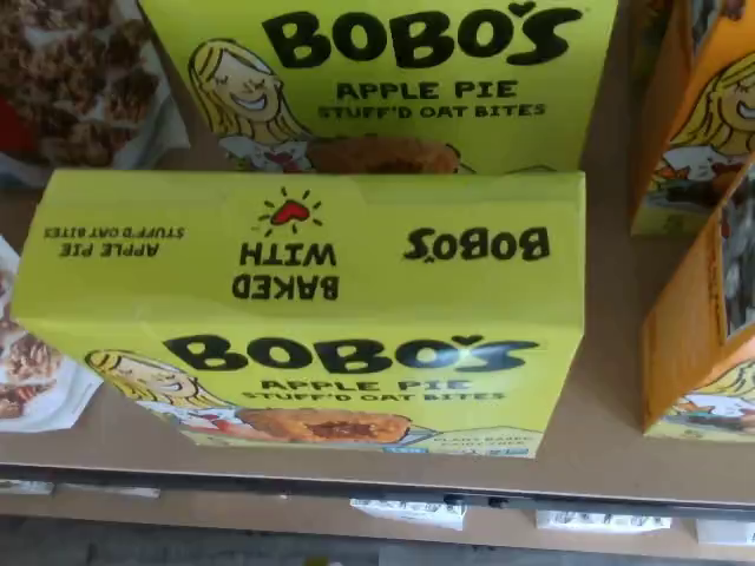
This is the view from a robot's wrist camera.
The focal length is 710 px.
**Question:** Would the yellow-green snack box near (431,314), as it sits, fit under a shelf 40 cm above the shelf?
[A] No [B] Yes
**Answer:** [B]

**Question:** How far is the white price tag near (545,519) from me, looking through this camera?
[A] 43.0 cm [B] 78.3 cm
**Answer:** [B]

